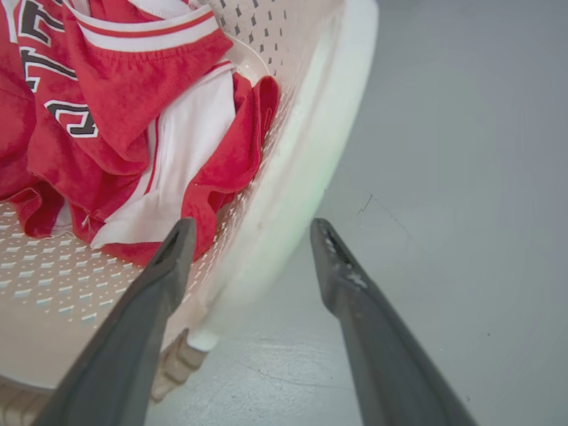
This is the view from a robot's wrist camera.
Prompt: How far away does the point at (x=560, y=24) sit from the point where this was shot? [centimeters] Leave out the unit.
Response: 27.0

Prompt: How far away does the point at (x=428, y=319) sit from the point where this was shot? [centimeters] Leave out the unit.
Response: 25.5

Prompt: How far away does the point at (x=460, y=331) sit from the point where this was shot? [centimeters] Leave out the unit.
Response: 25.8

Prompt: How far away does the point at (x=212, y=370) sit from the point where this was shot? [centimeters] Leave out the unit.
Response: 24.2

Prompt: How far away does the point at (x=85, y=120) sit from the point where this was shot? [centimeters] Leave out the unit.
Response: 17.5

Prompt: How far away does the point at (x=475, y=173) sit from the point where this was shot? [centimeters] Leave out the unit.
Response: 26.7

